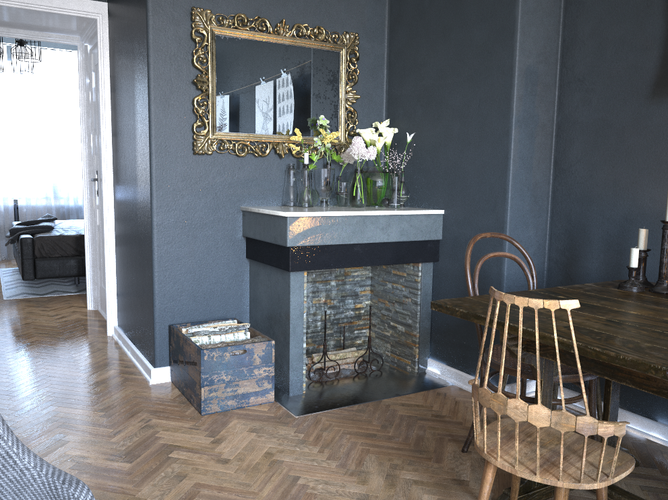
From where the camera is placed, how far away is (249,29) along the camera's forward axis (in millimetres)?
3344

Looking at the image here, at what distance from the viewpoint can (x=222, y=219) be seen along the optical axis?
134 inches

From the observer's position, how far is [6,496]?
3.70ft

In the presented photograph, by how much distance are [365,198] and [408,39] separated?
3.35ft

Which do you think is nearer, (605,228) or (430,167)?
(605,228)

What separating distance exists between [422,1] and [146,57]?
5.26 feet

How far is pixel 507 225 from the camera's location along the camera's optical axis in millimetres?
3011

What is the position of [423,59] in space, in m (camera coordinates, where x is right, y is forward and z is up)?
(0.53, 3.52, 1.12)

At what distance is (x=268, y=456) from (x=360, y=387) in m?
0.92

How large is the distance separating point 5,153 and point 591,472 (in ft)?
26.6

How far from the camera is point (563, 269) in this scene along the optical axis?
10.1ft

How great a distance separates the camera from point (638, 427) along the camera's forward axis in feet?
8.97

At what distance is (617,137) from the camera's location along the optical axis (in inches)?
110

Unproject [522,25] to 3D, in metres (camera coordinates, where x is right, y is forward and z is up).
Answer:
(0.91, 2.90, 1.08)

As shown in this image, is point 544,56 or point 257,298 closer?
point 544,56

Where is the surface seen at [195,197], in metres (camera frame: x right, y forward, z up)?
(-0.77, 3.31, 0.29)

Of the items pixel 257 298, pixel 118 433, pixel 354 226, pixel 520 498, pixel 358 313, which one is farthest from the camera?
pixel 358 313

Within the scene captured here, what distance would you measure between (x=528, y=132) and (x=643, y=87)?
539 millimetres

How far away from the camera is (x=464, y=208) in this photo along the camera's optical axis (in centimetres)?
327

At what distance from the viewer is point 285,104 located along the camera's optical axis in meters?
3.50

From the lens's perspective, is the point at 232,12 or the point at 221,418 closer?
the point at 221,418

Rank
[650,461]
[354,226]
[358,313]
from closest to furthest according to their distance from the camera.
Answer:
[650,461], [354,226], [358,313]

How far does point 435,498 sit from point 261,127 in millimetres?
2201
